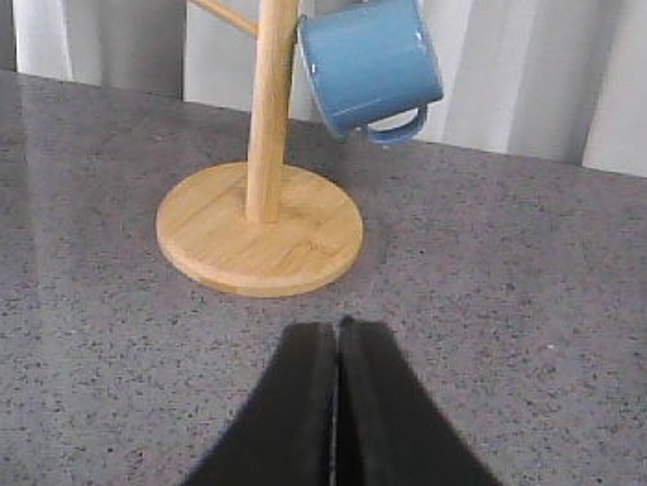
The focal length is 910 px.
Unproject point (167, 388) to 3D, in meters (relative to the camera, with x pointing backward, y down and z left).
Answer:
(-0.477, 0.075, 0.080)

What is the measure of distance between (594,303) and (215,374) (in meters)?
0.240

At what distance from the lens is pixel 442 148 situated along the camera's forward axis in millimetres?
697

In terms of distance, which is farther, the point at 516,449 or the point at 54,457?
the point at 516,449

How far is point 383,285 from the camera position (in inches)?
22.07

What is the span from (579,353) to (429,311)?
0.088m

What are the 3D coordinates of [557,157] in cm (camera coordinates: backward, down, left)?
(-71.2, -6.7, -18.4)

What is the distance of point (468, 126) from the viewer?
2.279 ft

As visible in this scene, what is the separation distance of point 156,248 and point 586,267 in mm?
277

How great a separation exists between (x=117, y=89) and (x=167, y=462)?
0.368 meters

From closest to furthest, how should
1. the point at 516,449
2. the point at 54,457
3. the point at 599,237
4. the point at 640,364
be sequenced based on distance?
the point at 54,457
the point at 516,449
the point at 640,364
the point at 599,237

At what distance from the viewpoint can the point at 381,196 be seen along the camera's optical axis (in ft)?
2.088

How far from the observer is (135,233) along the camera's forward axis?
0.576m

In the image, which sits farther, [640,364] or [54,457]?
[640,364]

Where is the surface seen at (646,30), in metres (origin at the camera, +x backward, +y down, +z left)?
(-0.622, -0.147, -0.224)

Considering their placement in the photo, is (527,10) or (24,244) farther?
(527,10)

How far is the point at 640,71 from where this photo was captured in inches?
25.27

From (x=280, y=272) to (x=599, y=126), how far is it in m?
0.289

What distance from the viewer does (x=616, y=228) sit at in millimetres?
633

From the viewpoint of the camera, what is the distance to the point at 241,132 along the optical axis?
68.6 cm

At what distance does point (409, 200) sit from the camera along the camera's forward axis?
63.6cm

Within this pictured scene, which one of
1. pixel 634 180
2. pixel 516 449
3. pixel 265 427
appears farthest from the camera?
pixel 634 180

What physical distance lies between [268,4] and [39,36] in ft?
0.955
